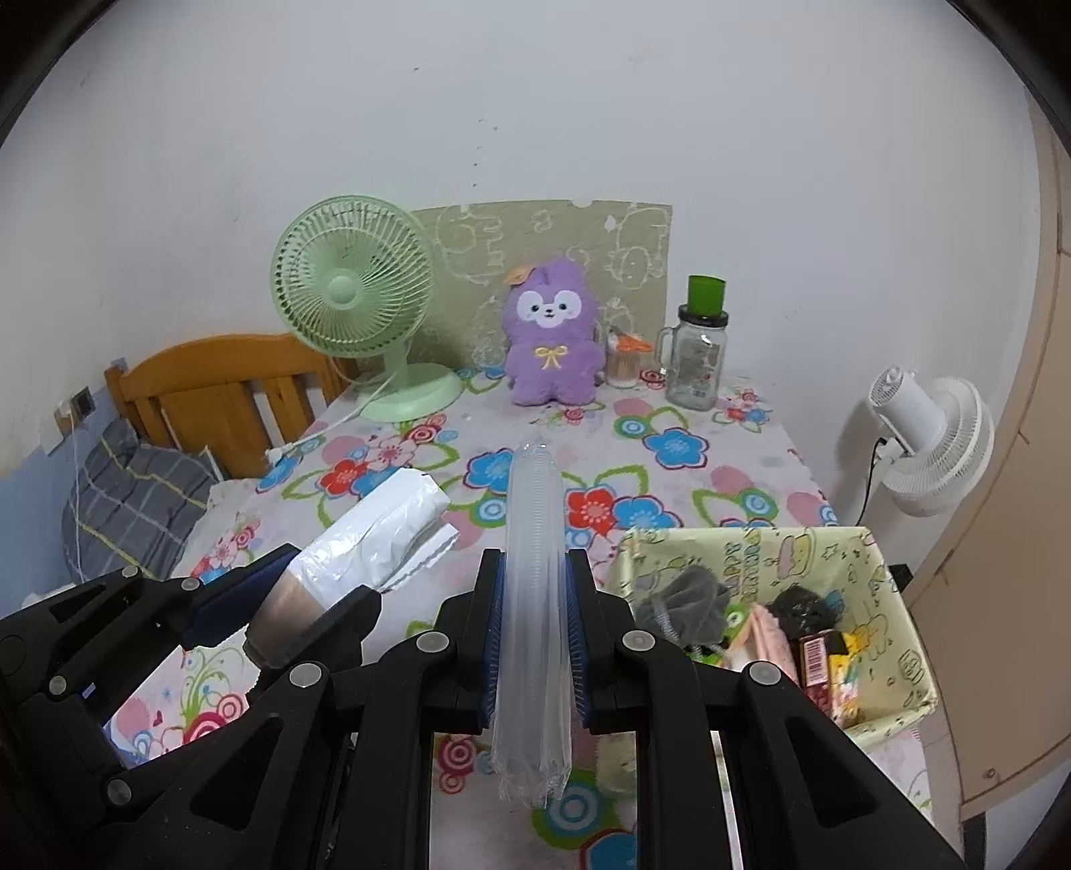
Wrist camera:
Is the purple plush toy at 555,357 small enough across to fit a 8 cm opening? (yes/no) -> no
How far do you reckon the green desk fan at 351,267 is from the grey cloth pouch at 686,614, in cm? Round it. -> 47
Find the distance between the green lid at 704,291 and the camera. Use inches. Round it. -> 19
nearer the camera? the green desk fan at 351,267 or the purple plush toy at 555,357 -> green desk fan
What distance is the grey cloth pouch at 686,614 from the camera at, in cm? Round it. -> 21
